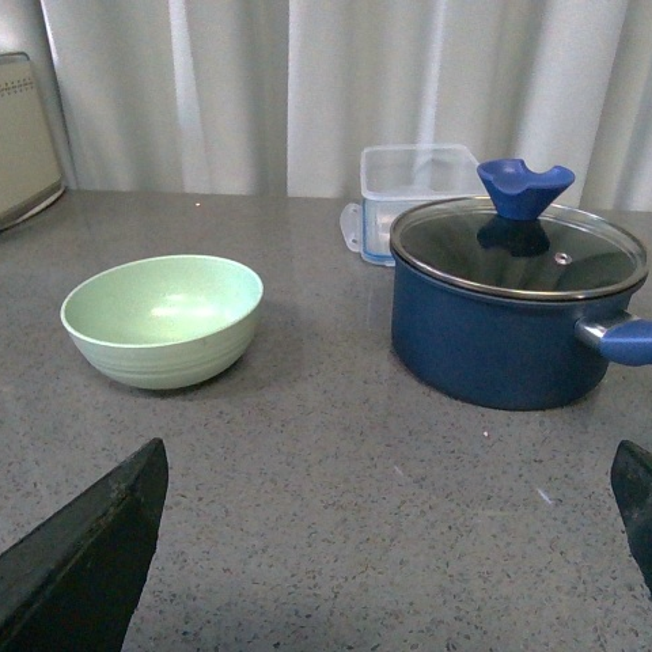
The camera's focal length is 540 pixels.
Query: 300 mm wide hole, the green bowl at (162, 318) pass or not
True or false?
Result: True
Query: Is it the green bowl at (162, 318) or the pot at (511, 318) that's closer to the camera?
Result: The pot
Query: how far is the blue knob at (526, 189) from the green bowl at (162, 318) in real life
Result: 28.0 cm
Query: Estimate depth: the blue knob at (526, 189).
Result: 33.1 cm
